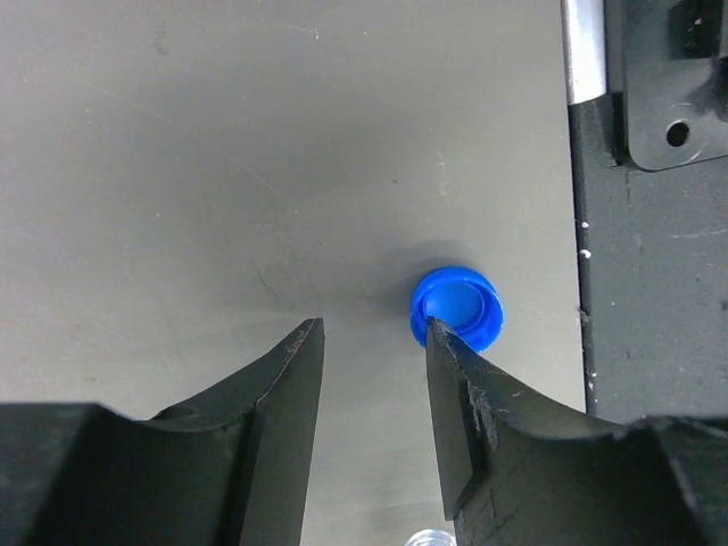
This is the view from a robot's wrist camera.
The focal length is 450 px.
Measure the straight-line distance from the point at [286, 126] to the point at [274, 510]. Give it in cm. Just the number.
10.5
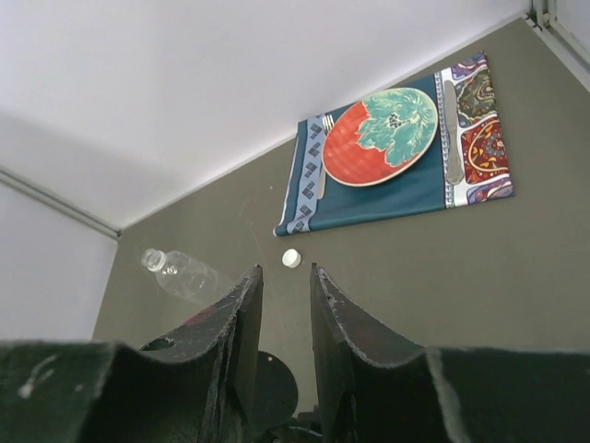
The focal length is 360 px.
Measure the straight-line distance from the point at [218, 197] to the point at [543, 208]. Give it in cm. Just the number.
67.0
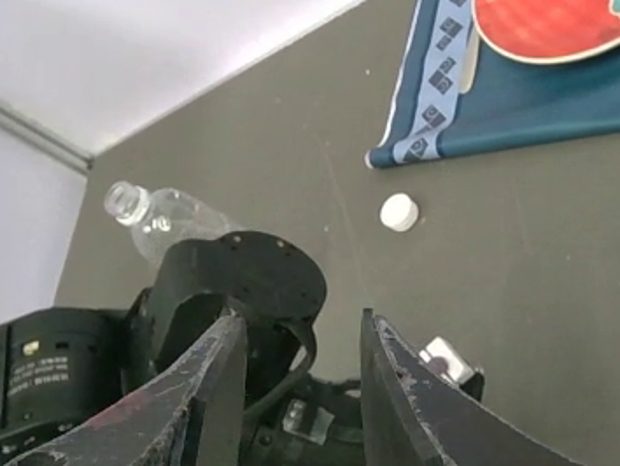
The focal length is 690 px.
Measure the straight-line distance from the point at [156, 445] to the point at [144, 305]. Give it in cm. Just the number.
25.2
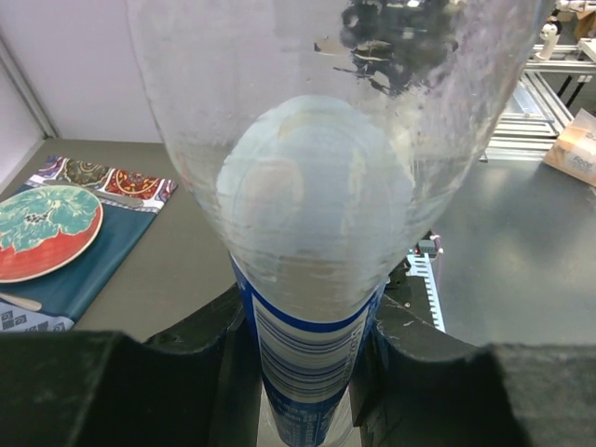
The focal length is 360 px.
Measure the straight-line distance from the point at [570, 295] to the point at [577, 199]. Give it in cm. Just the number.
25.9
